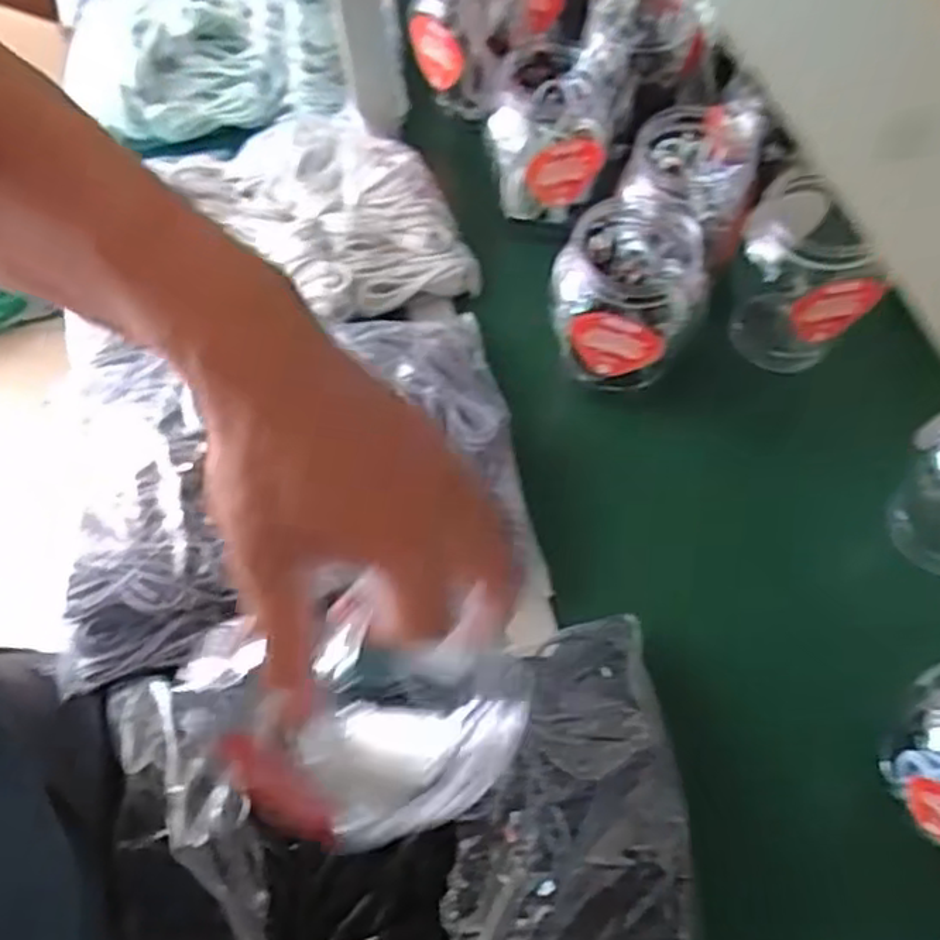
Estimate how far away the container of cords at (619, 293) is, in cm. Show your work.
Edges: (615, 197), (615, 389)
Actual size ≈ 15.6 cm
Size in the image = 389 - 197 = 192 px
Focal length ≈ 850 px
Distance from the camera = focal length × actual size / size in the image = 850 × 15.6 / 192 = 69.1 cm
